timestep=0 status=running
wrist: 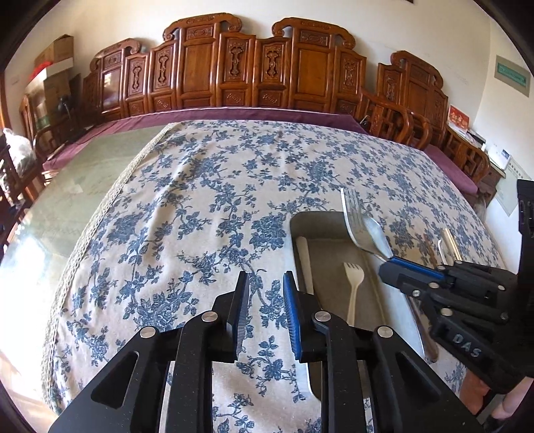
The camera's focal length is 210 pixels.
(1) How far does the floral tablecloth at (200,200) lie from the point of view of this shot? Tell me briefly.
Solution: Maybe 0.327m.
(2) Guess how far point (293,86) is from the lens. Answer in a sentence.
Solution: The depth is 1.029m.
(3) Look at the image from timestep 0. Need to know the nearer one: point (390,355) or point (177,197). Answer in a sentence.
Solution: Point (390,355) is closer to the camera.
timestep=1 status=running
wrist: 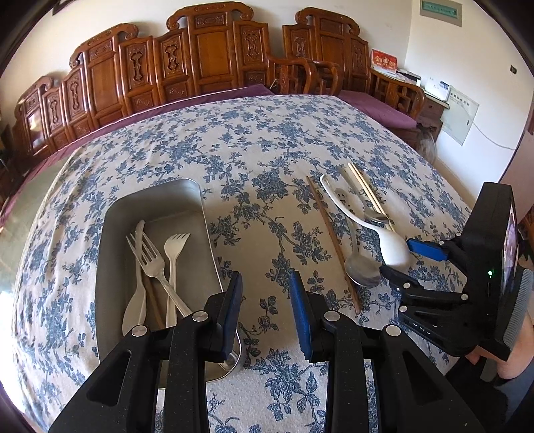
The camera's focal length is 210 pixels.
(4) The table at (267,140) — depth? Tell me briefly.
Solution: Roughly 0.385m.
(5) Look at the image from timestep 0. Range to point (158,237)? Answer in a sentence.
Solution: I'd estimate 0.269m.
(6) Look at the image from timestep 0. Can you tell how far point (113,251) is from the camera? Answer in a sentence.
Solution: I'd estimate 0.244m.
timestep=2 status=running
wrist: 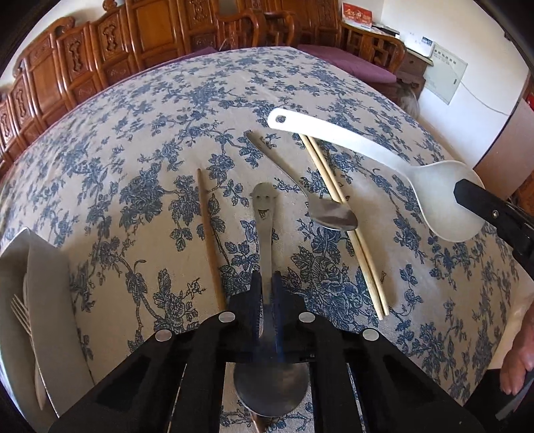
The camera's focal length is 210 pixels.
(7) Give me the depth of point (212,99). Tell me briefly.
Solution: About 0.243m from the camera.
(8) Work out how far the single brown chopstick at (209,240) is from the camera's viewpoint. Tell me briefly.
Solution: Close to 0.143m.
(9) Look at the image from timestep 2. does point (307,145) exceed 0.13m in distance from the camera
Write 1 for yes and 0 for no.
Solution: 1
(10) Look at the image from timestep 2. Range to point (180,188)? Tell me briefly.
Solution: 0.165m or so.
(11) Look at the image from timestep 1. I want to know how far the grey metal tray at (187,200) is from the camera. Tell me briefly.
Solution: Roughly 0.244m.
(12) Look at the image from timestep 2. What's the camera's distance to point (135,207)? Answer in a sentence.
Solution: The depth is 0.154m.
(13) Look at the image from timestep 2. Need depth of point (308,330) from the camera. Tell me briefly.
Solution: Around 0.071m.
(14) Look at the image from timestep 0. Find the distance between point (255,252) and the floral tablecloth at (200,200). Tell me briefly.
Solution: About 0.137m, straight-line.
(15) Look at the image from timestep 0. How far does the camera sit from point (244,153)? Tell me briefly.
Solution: 0.439m, roughly.
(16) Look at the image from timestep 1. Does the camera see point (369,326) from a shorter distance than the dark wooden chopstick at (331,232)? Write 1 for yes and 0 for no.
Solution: 1
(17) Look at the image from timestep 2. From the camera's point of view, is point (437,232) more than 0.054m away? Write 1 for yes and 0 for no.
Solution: 1
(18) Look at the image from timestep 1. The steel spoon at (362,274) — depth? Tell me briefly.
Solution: Around 0.197m.
